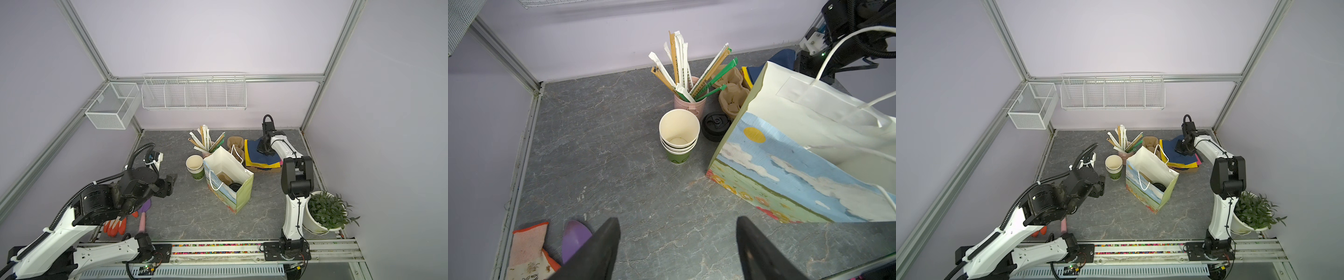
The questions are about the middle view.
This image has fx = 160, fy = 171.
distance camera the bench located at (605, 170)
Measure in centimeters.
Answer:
approx. 44.4 cm
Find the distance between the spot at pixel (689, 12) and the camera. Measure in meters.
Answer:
approx. 0.545 m
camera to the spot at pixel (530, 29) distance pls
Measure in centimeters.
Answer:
approx. 48.1 cm
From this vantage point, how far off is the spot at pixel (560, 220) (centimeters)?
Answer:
approx. 38.8 cm
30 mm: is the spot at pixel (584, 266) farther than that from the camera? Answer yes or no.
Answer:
yes
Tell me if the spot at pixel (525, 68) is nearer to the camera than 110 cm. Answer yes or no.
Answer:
yes
